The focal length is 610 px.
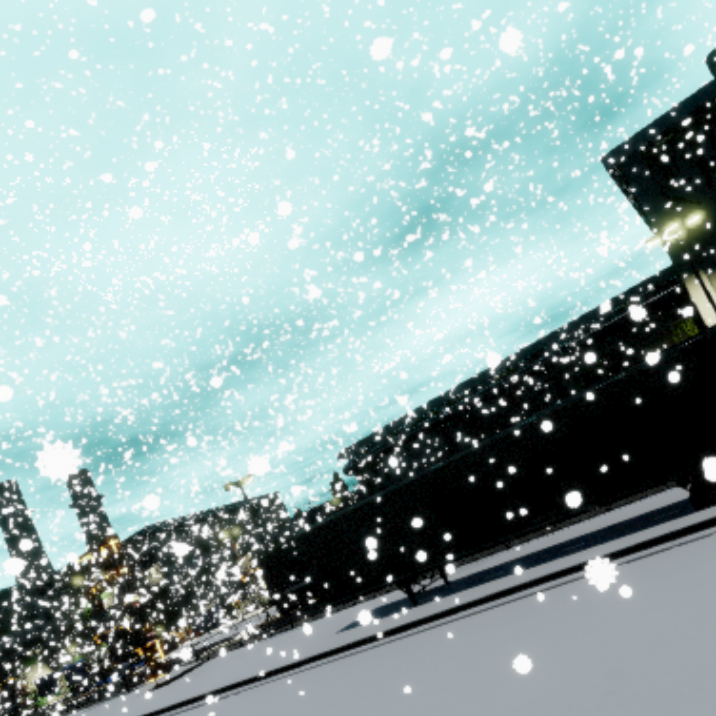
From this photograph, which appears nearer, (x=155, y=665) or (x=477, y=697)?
(x=477, y=697)

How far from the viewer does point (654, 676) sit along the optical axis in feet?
21.3

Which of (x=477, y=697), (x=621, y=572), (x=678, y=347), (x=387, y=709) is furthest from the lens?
(x=678, y=347)

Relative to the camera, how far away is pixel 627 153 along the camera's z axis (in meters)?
33.0

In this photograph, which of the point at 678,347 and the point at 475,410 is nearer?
the point at 678,347

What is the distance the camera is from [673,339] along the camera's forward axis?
111 ft

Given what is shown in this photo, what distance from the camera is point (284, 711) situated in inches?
501

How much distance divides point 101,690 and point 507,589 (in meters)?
46.0

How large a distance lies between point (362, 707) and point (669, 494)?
13723 millimetres

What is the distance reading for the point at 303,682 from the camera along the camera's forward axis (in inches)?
591

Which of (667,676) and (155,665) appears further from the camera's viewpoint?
(155,665)

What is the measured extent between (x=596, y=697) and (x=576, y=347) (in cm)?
3874

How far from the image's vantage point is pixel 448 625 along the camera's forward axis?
564 inches

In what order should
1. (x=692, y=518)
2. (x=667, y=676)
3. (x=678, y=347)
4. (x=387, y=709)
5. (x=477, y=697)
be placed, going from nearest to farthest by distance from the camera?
(x=667, y=676) → (x=477, y=697) → (x=387, y=709) → (x=692, y=518) → (x=678, y=347)

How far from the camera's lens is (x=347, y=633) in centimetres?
1858

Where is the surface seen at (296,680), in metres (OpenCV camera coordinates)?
(-1.71, 9.02, 15.76)

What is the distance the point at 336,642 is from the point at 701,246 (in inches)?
1061

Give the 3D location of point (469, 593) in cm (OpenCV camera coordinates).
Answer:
(310, 660, 1605)

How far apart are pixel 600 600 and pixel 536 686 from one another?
3548 millimetres

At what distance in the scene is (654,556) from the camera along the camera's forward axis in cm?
1226

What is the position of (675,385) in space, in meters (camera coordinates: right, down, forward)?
(7.33, 0.75, 14.02)

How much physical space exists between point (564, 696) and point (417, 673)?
4.73 m

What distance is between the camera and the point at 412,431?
49829 mm
